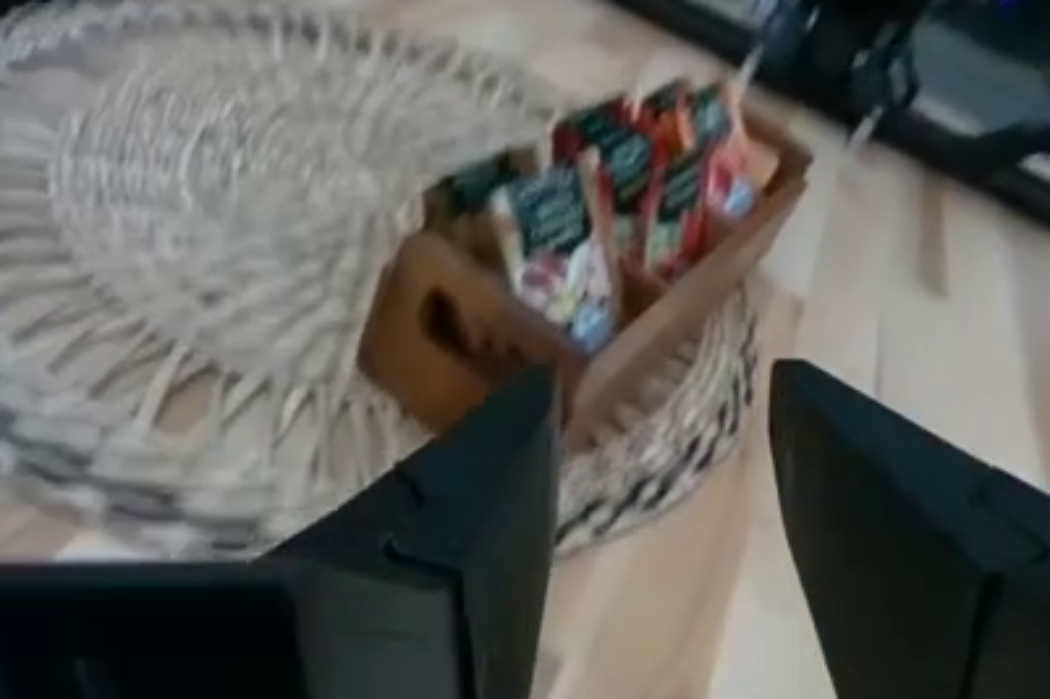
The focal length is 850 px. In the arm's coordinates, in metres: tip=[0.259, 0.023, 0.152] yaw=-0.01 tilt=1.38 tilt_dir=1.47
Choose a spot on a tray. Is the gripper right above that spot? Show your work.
Tray: pixel (451, 333)
Going straight down, the gripper lands: below the picture
Gap right in the picture ≈ -0.016 m
Gap up in the picture ≈ 0.137 m
Picture right, in the arm's axes = (cos(yaw), sin(yaw)) = (cos(-0.01), sin(-0.01)) = (1.000, -0.010)
Picture up, in the arm's axes = (-sin(yaw), cos(yaw)) = (0.010, 1.000)
Move = gap right · picture right + gap up · picture up = -0.016 · (1.000, -0.010) + 0.137 · (0.010, 1.000) = (-0.015, 0.137) m
Target = tip + move = (0.259, 0.023) + (-0.015, 0.137) = (0.244, 0.160) m
Length of the move = √((-0.015)² + 0.137²) = 0.138 m
Lined up (within 0.02 m)? 0.138 ≥ 0.02, so no
